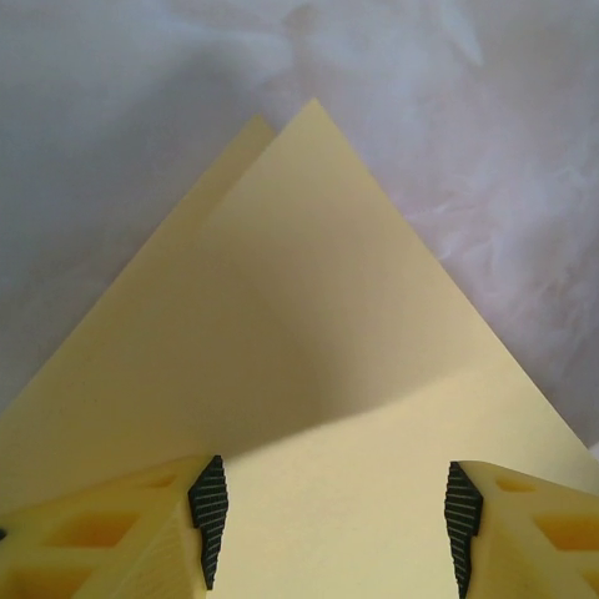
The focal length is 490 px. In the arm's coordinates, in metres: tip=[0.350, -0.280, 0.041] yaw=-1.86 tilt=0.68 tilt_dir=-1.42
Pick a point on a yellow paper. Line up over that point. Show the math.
Yellow paper: at (303, 346)
Going straight down, the gripper lands at: (278, 440)
Offset right in the picture: about 0.007 m
Offset up in the picture: about 0.021 m
Picture right, in the arm's axes = (cos(yaw), sin(yaw)) = (cos(-1.86), sin(-1.86)) = (-0.285, -0.958)
Picture up, in the arm's axes = (-sin(yaw), cos(yaw)) = (0.958, -0.285)
Move = offset right * picture right + offset up * picture up = 0.007 * (-0.285, -0.958) + 0.021 * (0.958, -0.285) = (0.018, -0.013) m
New position = tip + move = (0.350, -0.280) + (0.018, -0.013) = (0.368, -0.293) m
Distance to move = sqrt(0.018^2 + (-0.013)^2) = 0.022 m
Lined up before the move (within 0.02 m)? 0.022 >= 0.02, so no
